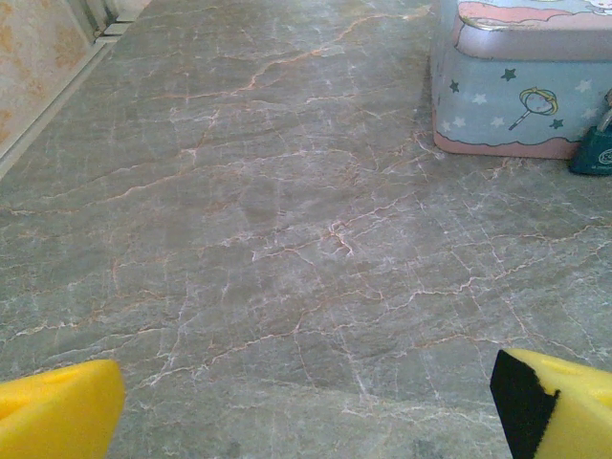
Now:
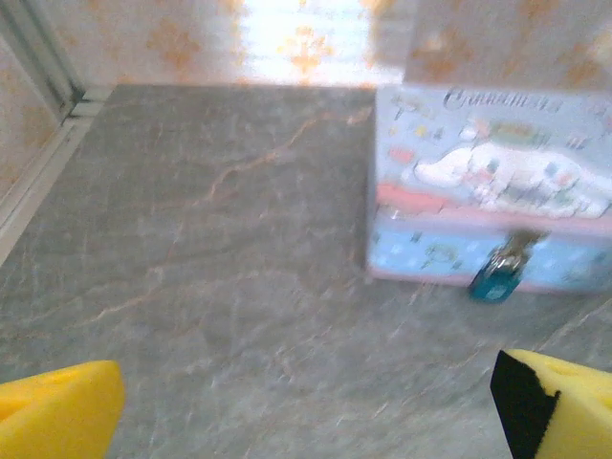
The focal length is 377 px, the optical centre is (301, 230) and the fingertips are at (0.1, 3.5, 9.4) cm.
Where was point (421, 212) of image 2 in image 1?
[524, 21]
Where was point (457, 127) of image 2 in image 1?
out of view
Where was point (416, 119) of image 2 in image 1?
out of view
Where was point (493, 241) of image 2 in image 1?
out of view
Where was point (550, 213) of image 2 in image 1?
out of view
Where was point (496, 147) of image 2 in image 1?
out of view
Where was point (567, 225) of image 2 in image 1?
out of view
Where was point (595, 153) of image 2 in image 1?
out of view
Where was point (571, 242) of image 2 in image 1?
out of view
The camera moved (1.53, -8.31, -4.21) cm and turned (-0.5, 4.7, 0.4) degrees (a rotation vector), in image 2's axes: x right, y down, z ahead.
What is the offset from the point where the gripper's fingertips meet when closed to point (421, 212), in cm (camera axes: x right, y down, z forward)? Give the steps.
In image 1: (524, 21)
Lens distortion: small
With the camera's turn undone = (524, 21) rotated by (0.5, -4.7, -0.4) degrees = (484, 24)
Shift in y = 24 - 212 = -188 px
Pixels from centre = 24 - 230 = -206 px
Depth = (focal length * move down - pixels from centre * move ahead) / shift = (377 * (-8.31) - (-206) * (-4.21)) / (-188) = (-3132.87 - 867.26) / (-188) = -4000.13 / (-188) = 21.3 cm
Right of the camera = (x - centre x) * depth / focal length = (421 - 301) * 21.3 / 377 = 6.8 cm
Down from the camera = (y - centre y) * depth / focal length = (212 - 230) * 21.3 / 377 = -1.0 cm
From the fingertips = (right, down, depth) - fingertips = (6.8, -1.0, 21.3) - (0.1, 3.5, 9.4) = (6.7, -4.5, 11.9) cm
Between the fingers? no
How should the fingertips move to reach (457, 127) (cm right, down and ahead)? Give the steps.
In image 1: out of view, so can't triangulate
Estimated depth ≈ 25.4 cm
Right of the camera = (x - centre x) * depth / focal length = (457 - 301) * 25.4 / 377 = 10.5 cm
Down from the camera = (y - centre y) * depth / focal length = (127 - 230) * 25.4 / 377 = -6.9 cm
From the fingertips = (right, down, depth) - fingertips = (10.5, -6.9, 25.4) - (0.1, 3.5, 9.4) = (10.4, -10.4, 16.0) cm
Between the fingers? no
